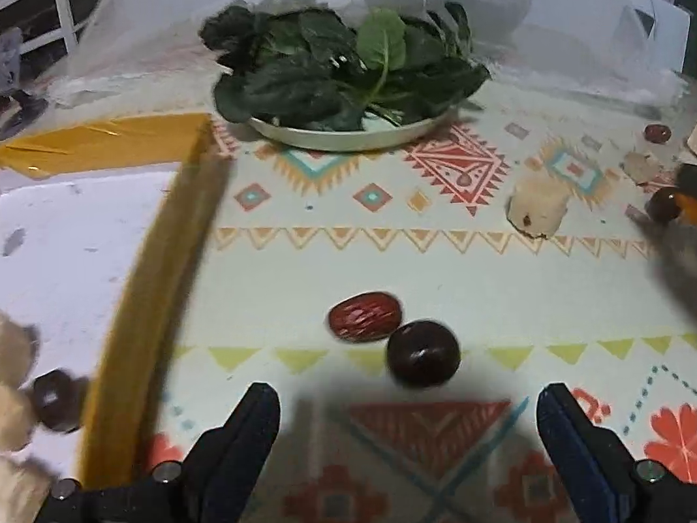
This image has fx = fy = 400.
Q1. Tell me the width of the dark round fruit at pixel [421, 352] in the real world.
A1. 28 mm

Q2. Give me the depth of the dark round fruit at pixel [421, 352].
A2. 147 mm.

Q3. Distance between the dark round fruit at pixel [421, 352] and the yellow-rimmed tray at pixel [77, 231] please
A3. About 215 mm, straight-line.

